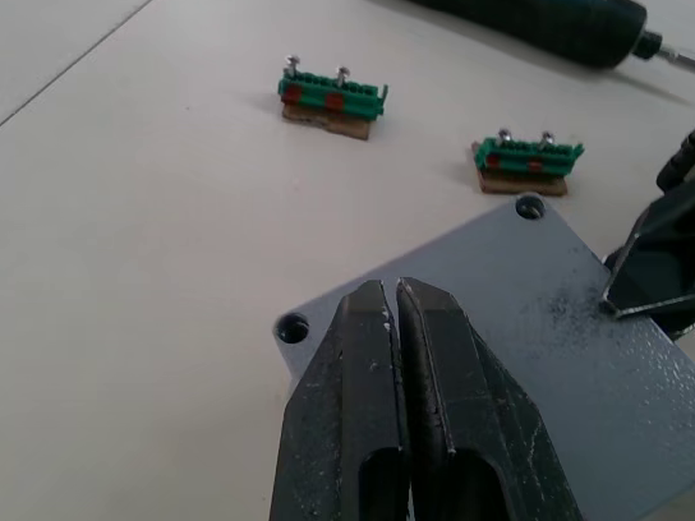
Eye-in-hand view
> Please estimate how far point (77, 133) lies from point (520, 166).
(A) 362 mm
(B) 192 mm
B
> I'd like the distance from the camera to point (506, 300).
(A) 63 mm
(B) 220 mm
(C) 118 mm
C
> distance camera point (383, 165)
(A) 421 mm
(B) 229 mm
B
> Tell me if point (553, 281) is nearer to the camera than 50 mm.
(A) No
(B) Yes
A
